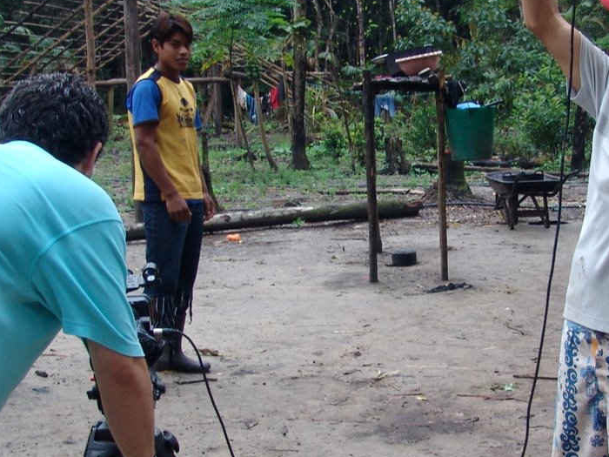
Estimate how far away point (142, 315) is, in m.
2.53
